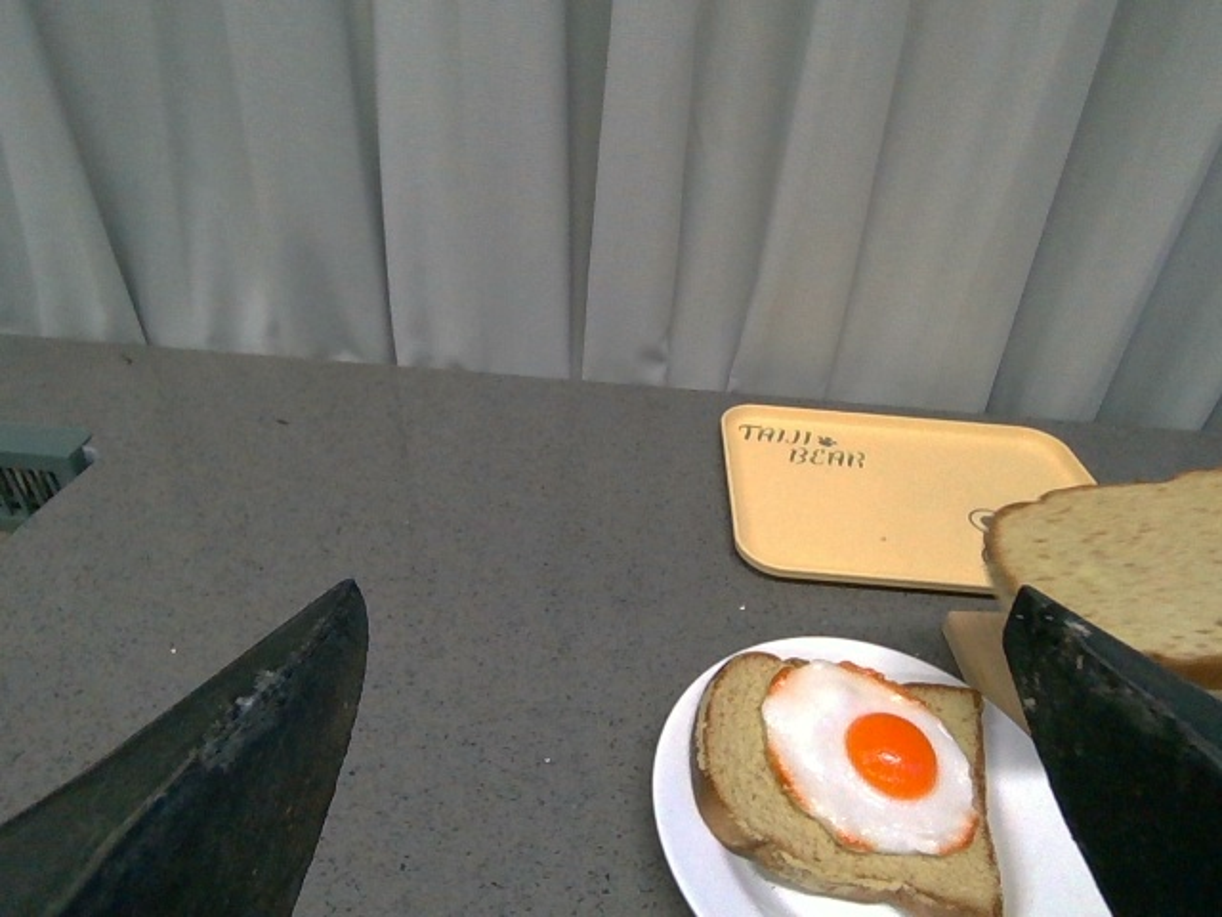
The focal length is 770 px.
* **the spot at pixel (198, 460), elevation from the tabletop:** 0 mm
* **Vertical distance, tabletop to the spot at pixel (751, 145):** 231 mm
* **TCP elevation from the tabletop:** 269 mm
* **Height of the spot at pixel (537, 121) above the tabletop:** 238 mm
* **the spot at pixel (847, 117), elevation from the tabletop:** 260 mm
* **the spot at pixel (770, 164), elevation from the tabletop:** 217 mm
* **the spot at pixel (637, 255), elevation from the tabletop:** 134 mm
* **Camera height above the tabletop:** 339 mm
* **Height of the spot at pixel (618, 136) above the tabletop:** 232 mm
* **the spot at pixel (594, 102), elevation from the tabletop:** 253 mm
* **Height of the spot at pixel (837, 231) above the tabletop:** 170 mm
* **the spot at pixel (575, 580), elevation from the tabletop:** 0 mm
